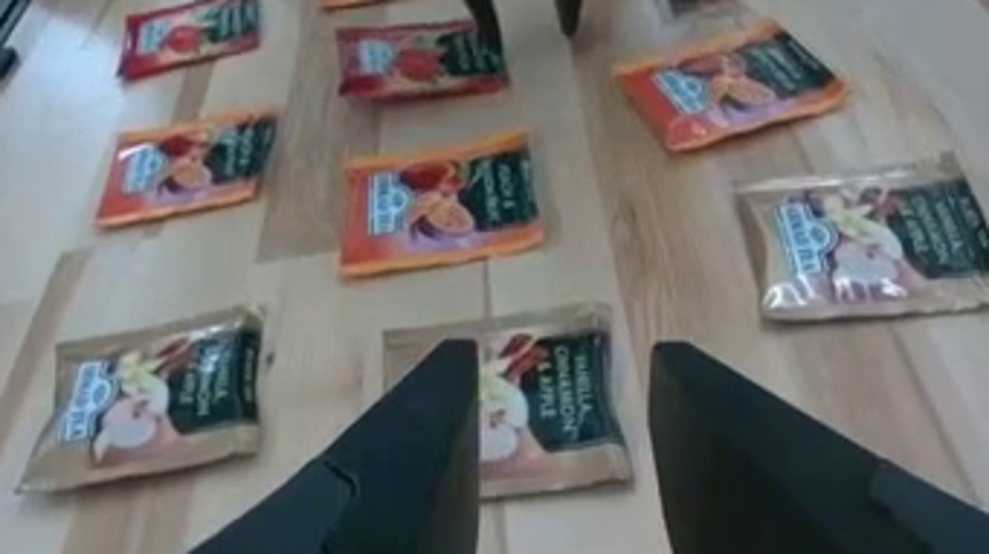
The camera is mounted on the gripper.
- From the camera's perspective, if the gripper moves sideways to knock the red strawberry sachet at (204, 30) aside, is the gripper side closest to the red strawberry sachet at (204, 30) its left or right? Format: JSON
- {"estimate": "left"}
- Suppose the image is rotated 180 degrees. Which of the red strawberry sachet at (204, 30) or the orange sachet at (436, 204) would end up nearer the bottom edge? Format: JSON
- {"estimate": "the red strawberry sachet"}
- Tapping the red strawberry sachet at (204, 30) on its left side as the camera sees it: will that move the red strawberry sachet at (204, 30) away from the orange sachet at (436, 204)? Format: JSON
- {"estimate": "no"}
